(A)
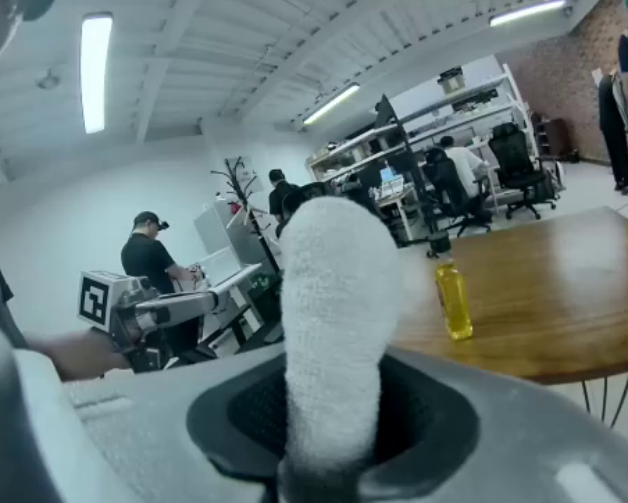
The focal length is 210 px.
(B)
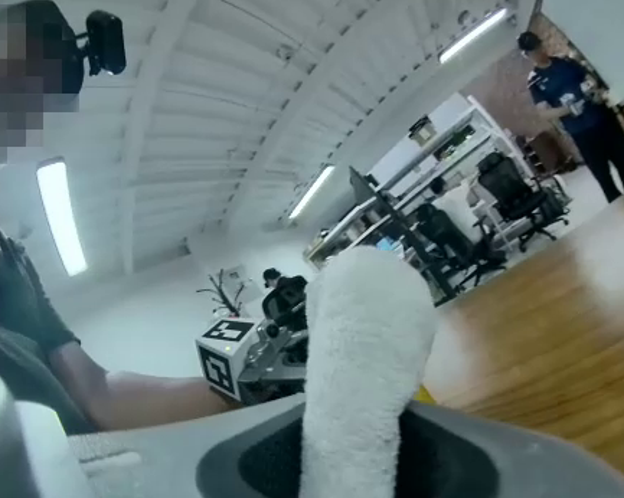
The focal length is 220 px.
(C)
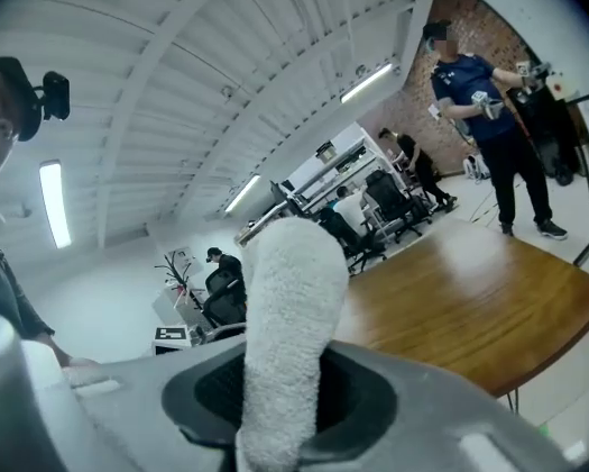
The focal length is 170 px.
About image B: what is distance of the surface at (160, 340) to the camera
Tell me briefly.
Around 2.27 m.
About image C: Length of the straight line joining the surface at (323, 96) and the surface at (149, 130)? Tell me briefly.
Best guess: 3.03 m.
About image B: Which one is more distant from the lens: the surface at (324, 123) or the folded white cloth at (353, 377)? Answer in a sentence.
That would be the surface at (324, 123).
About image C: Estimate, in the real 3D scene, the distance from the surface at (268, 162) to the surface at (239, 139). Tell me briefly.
Looks like 1.24 m.
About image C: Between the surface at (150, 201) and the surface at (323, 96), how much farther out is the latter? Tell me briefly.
Roughly 0.50 m.
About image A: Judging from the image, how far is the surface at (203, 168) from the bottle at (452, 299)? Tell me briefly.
About 3.35 m apart.
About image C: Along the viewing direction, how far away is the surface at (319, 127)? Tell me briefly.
Approximately 3.62 m.
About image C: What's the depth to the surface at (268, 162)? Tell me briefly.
About 3.84 m from the camera.
